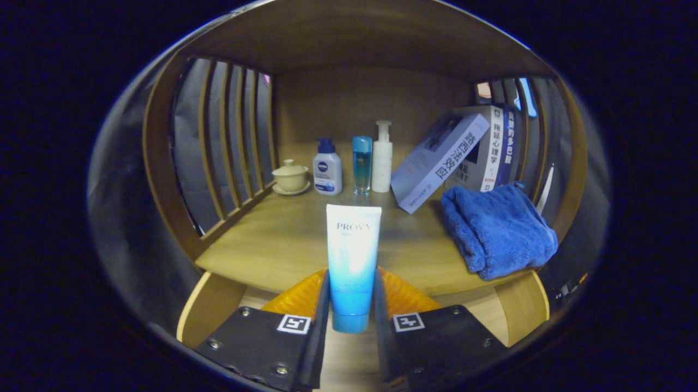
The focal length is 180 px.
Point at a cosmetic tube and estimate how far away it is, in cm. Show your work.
Location: (353, 261)
Opposite edges: (328, 268), (375, 270)
Span in pixels = √((375 − 328)² + (270 − 268)²) = 47 px
Actual span ≈ 3.6 cm
Depth = focal length × actual span ÷ span in pixels = 180 × 3.6 ÷ 47 = 13.8 cm
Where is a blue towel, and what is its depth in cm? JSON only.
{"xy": [499, 231], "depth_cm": 16.2}
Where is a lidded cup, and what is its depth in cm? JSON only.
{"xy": [290, 177], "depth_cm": 39.3}
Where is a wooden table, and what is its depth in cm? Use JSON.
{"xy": [272, 245], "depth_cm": 23.4}
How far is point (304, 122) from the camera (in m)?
0.42
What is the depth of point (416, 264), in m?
0.20
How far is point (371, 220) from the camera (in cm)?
13.0
